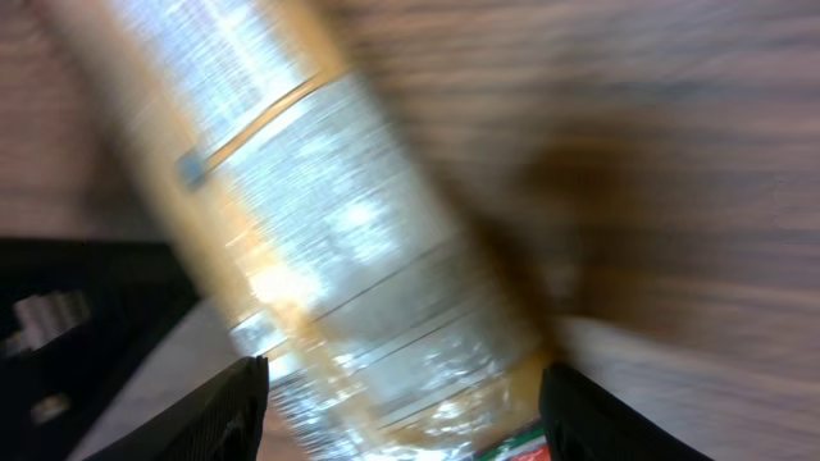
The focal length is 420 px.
To be level with the package, the gripper must still advance 24 millimetres.
The side-to-side move that centers the gripper on the package is 15 millimetres left.
